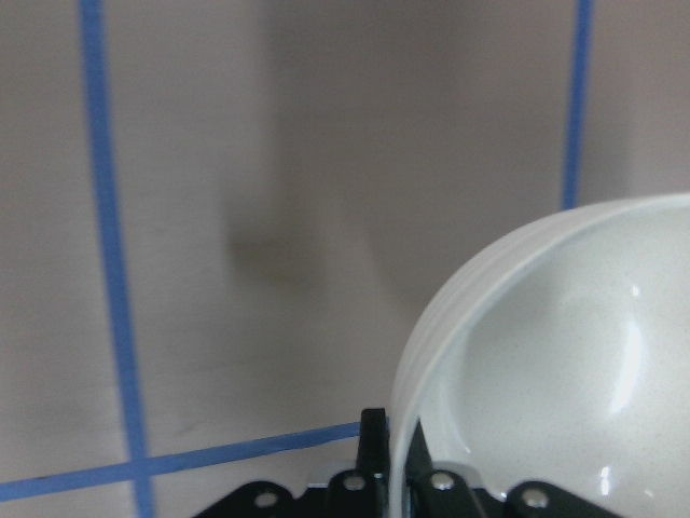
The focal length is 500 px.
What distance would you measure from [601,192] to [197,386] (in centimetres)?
23.7

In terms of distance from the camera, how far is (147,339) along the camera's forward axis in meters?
0.24

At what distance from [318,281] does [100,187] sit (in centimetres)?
10.9

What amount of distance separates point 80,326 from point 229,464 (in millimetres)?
103

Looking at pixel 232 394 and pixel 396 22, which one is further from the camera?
pixel 232 394

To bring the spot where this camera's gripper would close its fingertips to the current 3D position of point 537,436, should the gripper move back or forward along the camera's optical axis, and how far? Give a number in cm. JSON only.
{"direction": "forward", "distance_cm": 3.0}

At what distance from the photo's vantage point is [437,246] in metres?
0.26

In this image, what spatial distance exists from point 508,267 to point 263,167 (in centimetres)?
13.4

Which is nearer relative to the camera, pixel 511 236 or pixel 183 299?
pixel 511 236

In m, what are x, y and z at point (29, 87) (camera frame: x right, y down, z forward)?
(-0.135, -0.074, 0.211)

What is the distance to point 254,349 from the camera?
0.25m

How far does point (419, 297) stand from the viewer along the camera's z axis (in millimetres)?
265

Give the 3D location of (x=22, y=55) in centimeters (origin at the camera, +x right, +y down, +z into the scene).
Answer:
(-13.7, -8.6, 20.9)

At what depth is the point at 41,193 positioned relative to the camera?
220mm

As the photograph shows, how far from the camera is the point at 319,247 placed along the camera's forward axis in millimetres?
249

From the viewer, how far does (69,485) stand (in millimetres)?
248

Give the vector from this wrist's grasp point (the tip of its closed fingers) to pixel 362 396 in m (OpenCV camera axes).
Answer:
(-0.004, 0.016, 0.109)

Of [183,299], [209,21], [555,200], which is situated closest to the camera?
[209,21]

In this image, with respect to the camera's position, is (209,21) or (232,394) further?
(232,394)

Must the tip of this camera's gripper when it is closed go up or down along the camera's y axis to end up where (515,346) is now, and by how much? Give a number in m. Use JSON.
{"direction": "up", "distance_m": 0.026}

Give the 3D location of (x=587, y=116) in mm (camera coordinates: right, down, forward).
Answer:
(126, -76, 263)

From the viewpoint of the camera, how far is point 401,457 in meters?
0.13

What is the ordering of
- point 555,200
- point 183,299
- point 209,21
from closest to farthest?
point 209,21 < point 183,299 < point 555,200

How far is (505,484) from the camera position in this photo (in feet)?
0.63

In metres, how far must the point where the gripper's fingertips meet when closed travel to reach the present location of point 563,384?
0.07

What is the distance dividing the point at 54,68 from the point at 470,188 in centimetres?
19.9

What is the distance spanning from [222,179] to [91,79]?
0.225ft
